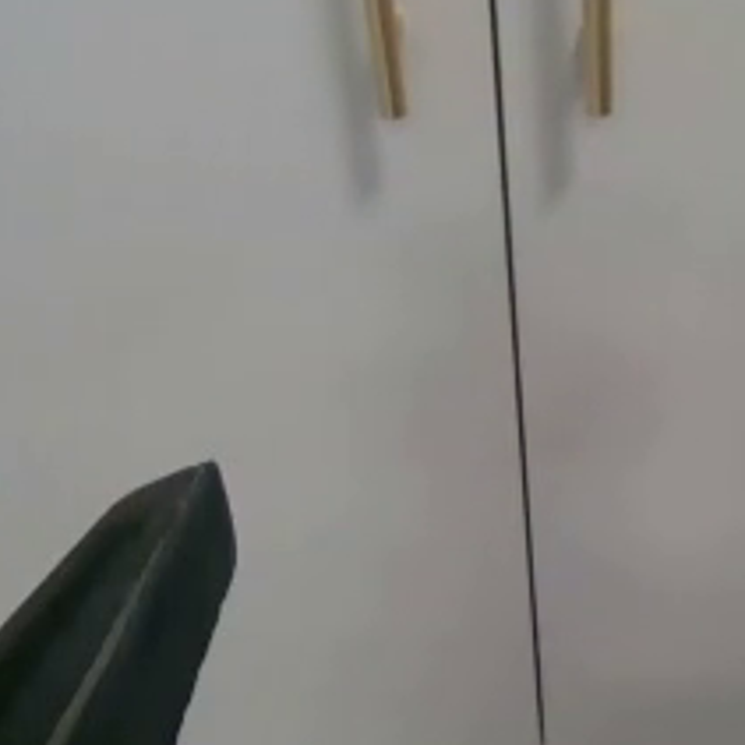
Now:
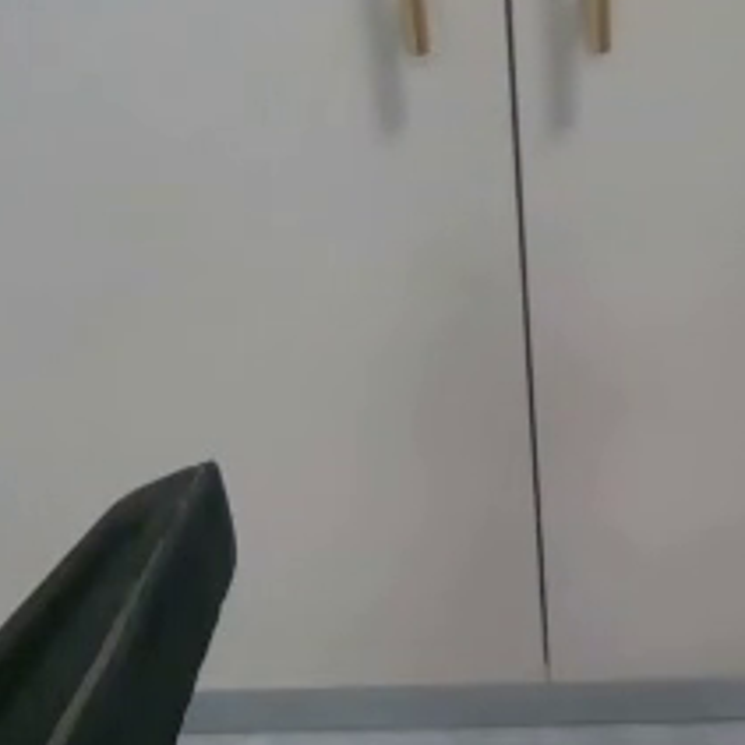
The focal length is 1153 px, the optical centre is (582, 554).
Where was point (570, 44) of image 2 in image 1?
[566, 103]
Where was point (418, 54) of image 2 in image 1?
[393, 116]
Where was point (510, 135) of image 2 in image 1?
[499, 200]
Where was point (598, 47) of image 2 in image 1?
[598, 109]
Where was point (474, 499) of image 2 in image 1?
[463, 582]
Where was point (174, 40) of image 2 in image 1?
[118, 98]
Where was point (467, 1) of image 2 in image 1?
[450, 54]
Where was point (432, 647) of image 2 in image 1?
[418, 732]
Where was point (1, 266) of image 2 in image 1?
out of view
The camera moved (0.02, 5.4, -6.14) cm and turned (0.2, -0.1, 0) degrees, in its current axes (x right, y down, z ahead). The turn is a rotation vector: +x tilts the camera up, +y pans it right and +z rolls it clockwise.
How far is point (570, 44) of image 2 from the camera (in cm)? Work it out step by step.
Match in image 1: (566, 103)
Lens distortion: small
With the camera's turn undone = (566, 103) rotated by (-0.2, 0.1, 0) degrees = (568, 108)
Shift in y = 108 - 44 = 64 px
Pixels from centre = 108 - 554 = -446 px
Depth = (focal length * move down - pixels from centre * move ahead) / shift = (1153 * 5.4 - (-446) * (-6.14)) / 64 = (6226.2 - 2738.44) / 64 = 3487.76 / 64 = 54.5 cm
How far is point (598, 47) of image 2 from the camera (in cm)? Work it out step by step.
Match in image 1: (598, 109)
Lens distortion: small
With the camera's turn undone = (598, 109) rotated by (-0.2, 0.1, 0) degrees = (600, 114)
Shift in y = 114 - 47 = 67 px
Pixels from centre = 114 - 554 = -440 px
Depth = (focal length * move down - pixels from centre * move ahead) / shift = (1153 * 5.4 - (-440) * (-6.14)) / 67 = (6226.2 - 2701.6) / 67 = 3524.6 / 67 = 52.6 cm
